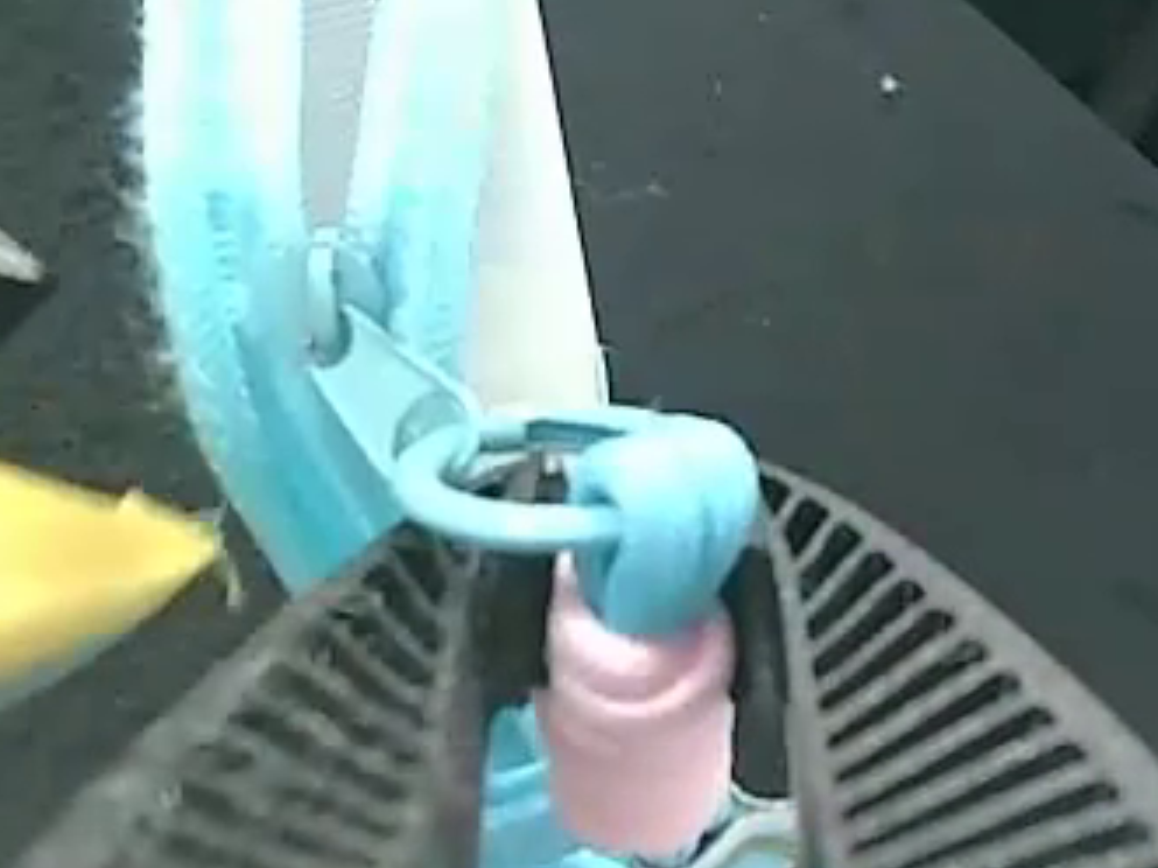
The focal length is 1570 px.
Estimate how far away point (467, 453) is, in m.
0.13
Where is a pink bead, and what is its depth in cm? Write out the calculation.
Pixel: (638, 715)
Opposite edges: (536, 704), (732, 716)
Span in the image = √((732 − 536)² + (716 − 704)²) = 196 px
Real span ≈ 1.6 cm
Distance = focal length × real span / span in the image = 1570 × 1.6 / 196 = 12.8 cm
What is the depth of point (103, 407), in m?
0.32
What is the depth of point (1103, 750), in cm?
9.5
